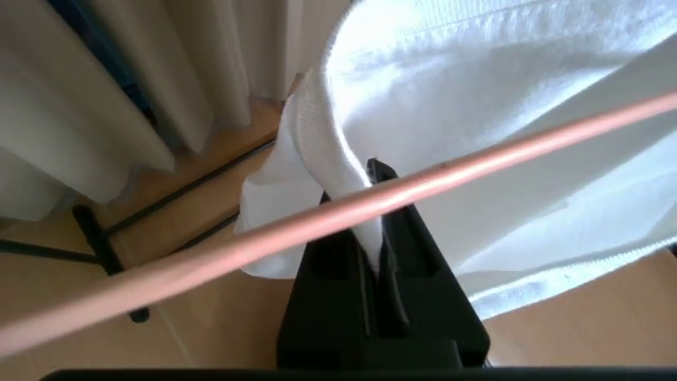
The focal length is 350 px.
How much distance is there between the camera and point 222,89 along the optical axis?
0.987 m

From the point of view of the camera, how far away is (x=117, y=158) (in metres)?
0.972

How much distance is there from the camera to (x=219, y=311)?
1.032 meters

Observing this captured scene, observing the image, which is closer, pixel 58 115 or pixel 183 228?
pixel 58 115

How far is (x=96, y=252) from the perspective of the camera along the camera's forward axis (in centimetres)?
100.8

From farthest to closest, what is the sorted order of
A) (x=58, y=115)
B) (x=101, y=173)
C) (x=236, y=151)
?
(x=236, y=151) → (x=101, y=173) → (x=58, y=115)

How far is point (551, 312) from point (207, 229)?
1.209 meters

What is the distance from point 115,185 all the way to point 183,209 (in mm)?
203

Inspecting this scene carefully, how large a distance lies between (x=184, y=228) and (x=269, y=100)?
20.90 inches

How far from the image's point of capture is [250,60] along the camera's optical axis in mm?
976

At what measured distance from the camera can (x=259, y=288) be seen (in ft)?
3.501

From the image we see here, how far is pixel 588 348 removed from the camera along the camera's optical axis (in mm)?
1162

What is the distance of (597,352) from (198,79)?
1.543 m

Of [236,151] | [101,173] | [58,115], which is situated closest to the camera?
[58,115]

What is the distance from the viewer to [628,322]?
1.206 meters

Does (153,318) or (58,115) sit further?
(153,318)

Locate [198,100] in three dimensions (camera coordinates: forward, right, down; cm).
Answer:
(98.0, -39.0, -26.2)

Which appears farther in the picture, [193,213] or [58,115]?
[193,213]

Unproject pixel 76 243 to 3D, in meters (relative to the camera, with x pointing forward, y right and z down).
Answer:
(1.014, -0.767, 0.156)

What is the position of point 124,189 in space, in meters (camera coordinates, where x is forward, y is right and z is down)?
(1.082, -0.666, -0.005)

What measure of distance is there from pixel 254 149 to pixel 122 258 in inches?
20.80

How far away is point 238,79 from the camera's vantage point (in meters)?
0.972

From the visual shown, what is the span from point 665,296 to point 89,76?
6.179 ft
